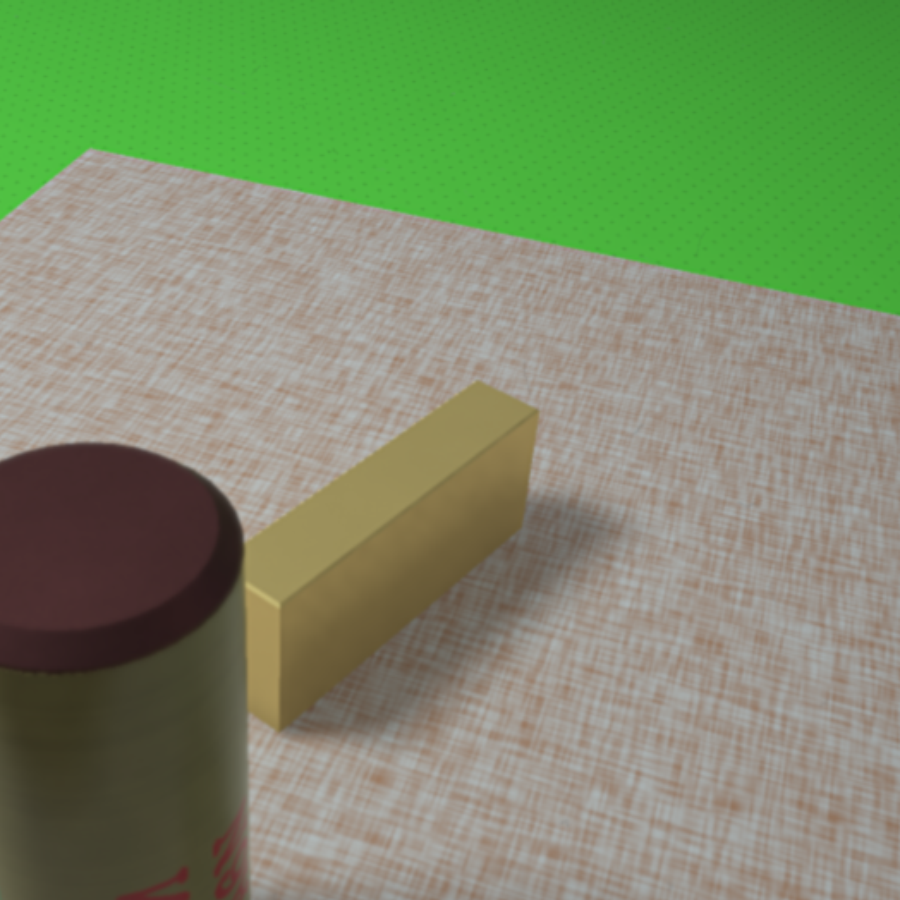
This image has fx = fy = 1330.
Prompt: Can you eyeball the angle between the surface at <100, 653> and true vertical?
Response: 45 deg.

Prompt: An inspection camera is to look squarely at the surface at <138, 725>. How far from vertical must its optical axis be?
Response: 90 deg.

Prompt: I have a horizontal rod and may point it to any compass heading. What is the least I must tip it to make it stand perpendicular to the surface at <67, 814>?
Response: 0 deg.

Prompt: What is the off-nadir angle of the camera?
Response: 53 deg.

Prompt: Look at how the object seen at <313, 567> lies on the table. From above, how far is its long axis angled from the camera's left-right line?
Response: 53 deg.

